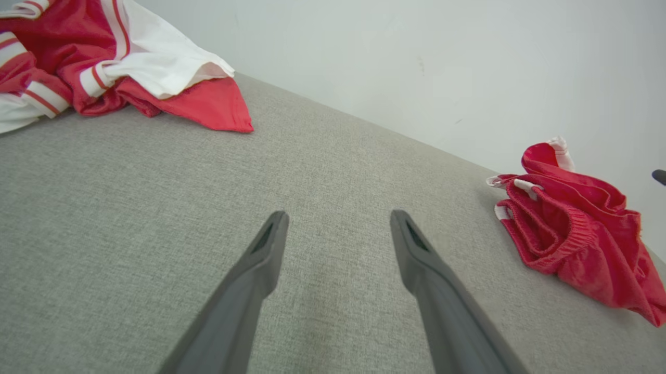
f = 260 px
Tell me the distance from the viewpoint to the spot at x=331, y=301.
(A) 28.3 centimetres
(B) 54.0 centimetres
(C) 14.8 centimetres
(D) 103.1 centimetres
(C) 14.8 centimetres
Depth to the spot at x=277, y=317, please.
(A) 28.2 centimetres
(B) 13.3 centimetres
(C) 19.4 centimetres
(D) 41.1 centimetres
(B) 13.3 centimetres
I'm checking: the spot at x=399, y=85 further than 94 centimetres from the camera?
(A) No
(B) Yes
(A) No
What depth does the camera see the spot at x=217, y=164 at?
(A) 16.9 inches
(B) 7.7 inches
(B) 7.7 inches
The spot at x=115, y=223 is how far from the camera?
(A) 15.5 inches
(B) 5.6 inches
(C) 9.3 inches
(B) 5.6 inches
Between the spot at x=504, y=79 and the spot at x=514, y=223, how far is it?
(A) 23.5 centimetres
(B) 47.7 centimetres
(B) 47.7 centimetres
